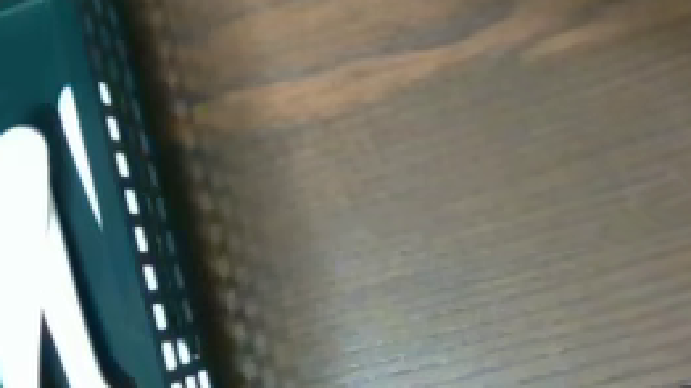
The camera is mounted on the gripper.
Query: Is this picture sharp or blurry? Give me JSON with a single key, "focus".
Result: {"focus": "blurry"}
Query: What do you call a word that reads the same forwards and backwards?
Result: A word that reads the same in both directions is called a palindrome.
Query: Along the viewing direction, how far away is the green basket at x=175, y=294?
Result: Somewhere near 280 mm.
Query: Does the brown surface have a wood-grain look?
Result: Yes, the brown surface shows streaks like wood grain.
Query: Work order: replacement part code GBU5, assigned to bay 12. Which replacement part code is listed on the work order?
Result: GBU5
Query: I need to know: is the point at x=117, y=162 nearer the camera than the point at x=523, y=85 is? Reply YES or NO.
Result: YES
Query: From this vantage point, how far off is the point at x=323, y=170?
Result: I'd estimate 307 mm.
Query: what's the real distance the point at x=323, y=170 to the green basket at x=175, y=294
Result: Estimated: 69 mm.
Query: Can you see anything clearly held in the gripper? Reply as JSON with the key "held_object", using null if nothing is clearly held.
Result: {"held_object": null}
